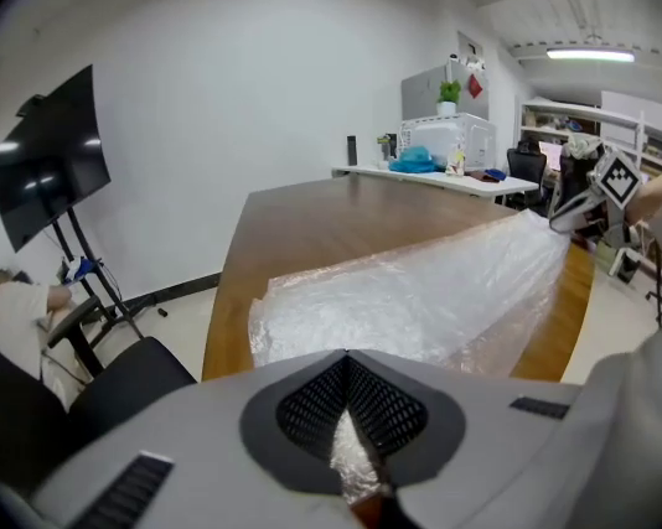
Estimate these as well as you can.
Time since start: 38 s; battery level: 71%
- From the viewpoint of this shot, is the bag at 428,300 under 10 inches away? Reply YES or NO.
- YES
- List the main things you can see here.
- I can see a wooden table, clear plastic sheeting, a black screen on a stand, a black chair, a white side table, a green plant, shelves and grippers.
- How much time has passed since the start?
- 38 s
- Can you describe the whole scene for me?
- This is an indoor room with white walls and a large brown wooden table that has a sheet of clear plastic spread on it. A black screen on a stand is on the left, and a white side table with various items and some shelves are toward the back right. Gripper jaws are visible at the bottom, and another gripper with a black-and-white marker is on the right.
- how far away is point 316,206 from the camera in this shot
- 16.8 inches
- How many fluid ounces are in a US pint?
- There are 16 US fluid ounces in a US pint.
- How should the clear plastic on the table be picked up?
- Gently pinch an edge and lift slowly.
- Camera distance of point 198,366?
- 31.7 inches
